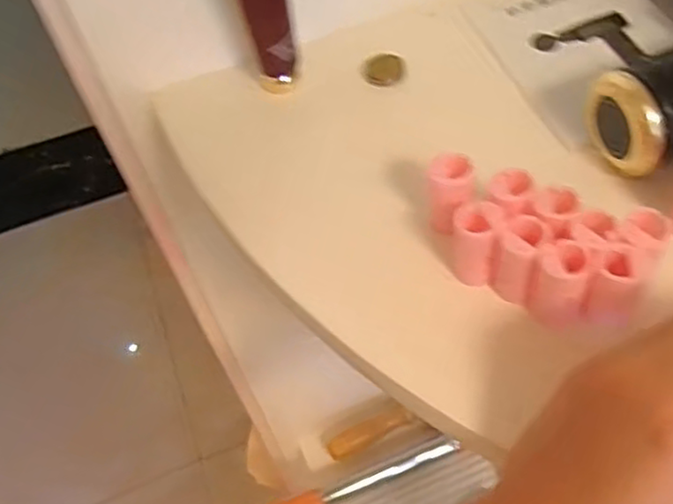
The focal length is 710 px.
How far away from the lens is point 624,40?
0.369 metres

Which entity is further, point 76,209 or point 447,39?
point 76,209

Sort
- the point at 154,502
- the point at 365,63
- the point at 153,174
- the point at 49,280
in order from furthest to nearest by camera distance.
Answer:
the point at 49,280
the point at 154,502
the point at 153,174
the point at 365,63

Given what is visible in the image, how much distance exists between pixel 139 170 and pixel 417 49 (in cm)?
18.5

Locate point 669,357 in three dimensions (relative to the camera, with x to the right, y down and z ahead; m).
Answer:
(0.097, 0.031, 0.201)

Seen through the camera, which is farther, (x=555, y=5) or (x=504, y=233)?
(x=555, y=5)

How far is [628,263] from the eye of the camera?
0.251 meters

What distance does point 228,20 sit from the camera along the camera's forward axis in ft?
1.206

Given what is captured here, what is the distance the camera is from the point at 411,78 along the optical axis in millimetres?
373

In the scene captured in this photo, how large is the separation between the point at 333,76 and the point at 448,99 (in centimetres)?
6.4

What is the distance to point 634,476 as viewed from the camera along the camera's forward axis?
0.627 feet

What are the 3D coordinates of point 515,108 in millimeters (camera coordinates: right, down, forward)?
(90, -72, 351)

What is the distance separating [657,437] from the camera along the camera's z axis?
0.188 m

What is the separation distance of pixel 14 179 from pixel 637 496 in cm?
197.4

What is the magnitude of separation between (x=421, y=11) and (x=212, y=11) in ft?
0.397

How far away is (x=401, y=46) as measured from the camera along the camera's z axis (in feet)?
1.273

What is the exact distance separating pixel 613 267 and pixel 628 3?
8.08 inches

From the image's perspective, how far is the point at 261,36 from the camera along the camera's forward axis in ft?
1.116

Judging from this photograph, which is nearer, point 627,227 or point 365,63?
point 627,227

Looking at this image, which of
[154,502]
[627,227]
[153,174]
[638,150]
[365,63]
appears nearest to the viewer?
[627,227]

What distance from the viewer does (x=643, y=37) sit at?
1.204ft

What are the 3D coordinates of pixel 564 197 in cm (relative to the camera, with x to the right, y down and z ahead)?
(9.0, -2.1, 27.2)

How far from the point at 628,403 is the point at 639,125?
13.8 centimetres
